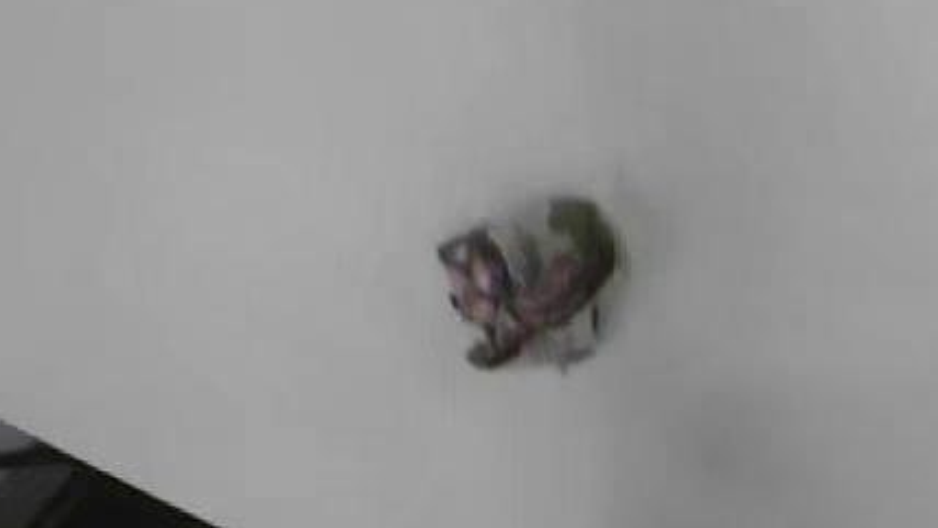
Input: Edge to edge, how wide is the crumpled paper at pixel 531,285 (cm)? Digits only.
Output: 4.3
